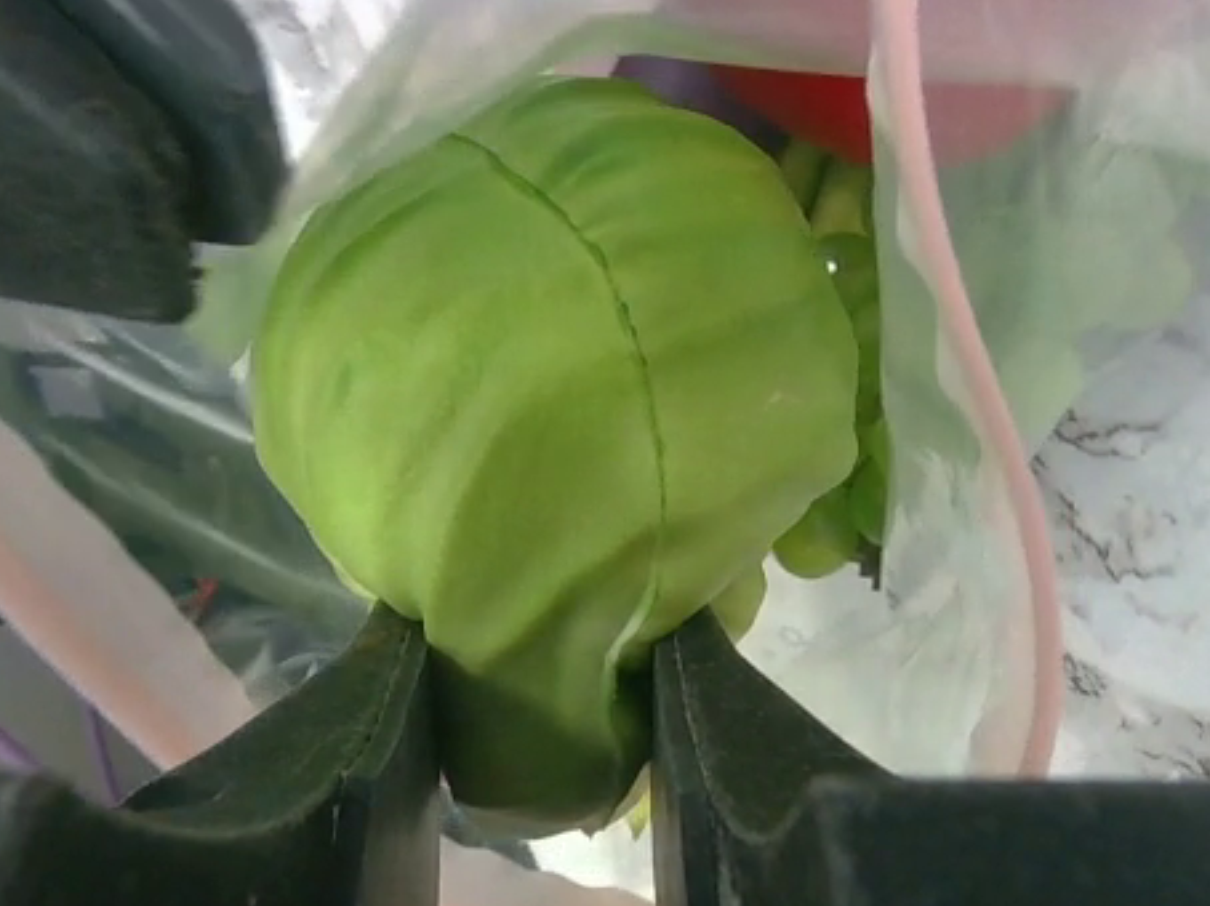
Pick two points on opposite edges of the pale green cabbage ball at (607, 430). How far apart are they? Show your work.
Real size ≈ 6.3 cm
Opposite edges: (351, 579), (835, 299)
Size in the image = √((835 − 351)² + (579 − 299)²) = 559 px
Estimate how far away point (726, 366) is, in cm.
10.9
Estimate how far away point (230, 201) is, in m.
0.062
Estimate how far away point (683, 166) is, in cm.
11.2
